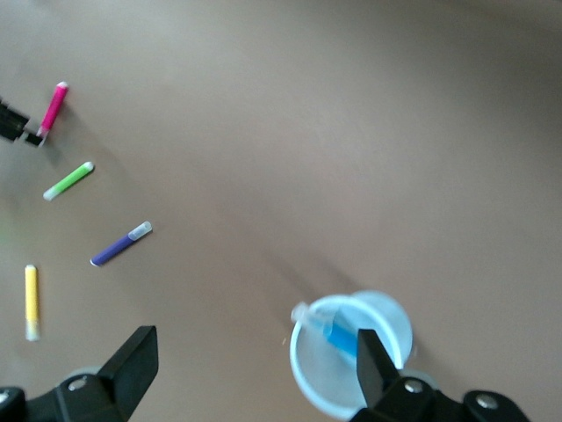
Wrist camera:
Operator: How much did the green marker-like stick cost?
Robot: The photo can't show what it cost, so I can't tell.
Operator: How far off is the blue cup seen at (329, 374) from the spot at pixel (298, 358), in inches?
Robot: 1.8 inches.
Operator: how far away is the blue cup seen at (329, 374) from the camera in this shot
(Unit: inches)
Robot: 12.0 inches.
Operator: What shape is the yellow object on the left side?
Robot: It is a thin, straight stick shape, like a marker.
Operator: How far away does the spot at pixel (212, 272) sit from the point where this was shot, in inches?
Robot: 17.4 inches.
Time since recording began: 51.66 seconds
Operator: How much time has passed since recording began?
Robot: 51.66 seconds
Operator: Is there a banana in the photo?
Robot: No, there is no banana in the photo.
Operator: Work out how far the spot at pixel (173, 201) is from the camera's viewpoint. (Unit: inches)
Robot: 19.4 inches.
